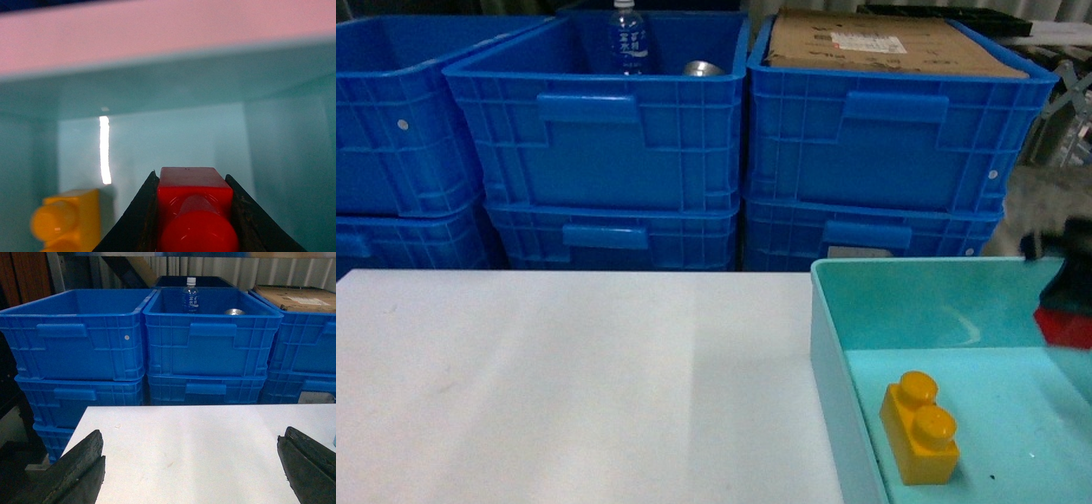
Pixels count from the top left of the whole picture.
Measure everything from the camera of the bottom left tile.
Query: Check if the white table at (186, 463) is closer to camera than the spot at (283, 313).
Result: Yes
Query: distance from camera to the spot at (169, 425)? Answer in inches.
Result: Along the camera's viewing axis, the spot at (169, 425) is 18.9 in out.
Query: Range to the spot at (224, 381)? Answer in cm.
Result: The spot at (224, 381) has a depth from the camera of 56.0 cm.
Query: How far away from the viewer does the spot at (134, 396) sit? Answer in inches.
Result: The camera sees the spot at (134, 396) at a depth of 21.6 in.
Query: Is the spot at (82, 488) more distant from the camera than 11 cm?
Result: No
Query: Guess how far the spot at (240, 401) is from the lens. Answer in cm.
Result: From the lens, the spot at (240, 401) is about 59.3 cm away.
